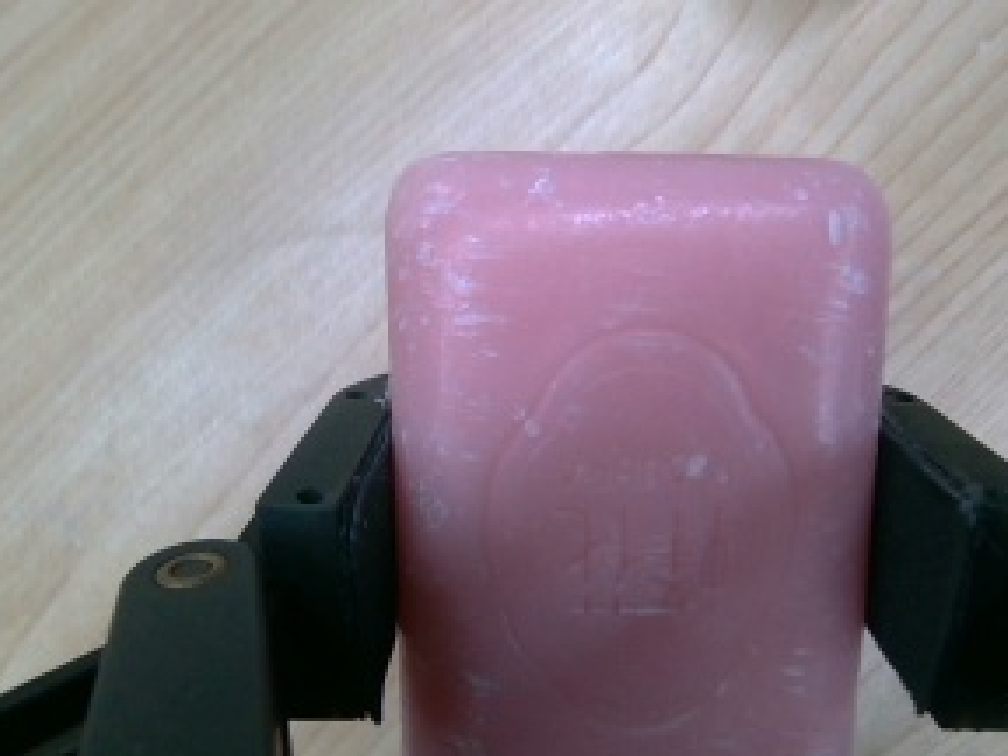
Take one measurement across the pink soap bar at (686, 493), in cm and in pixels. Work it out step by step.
Real span: about 5.2 cm
Opposite edges: (400, 493), (869, 493)
Span in pixels = 869 - 400 = 469 px
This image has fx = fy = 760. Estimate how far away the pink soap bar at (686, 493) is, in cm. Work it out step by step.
Distance from the camera = focal length * real span / span in pixels = 760 * 5.2 / 469 = 8.4 cm
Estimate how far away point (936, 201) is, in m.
0.146
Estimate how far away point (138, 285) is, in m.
0.148
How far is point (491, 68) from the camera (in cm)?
14.5
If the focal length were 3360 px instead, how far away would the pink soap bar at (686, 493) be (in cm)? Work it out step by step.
Distance from the camera = focal length * real span / span in pixels = 3360 * 5.2 / 469 = 37.3 cm
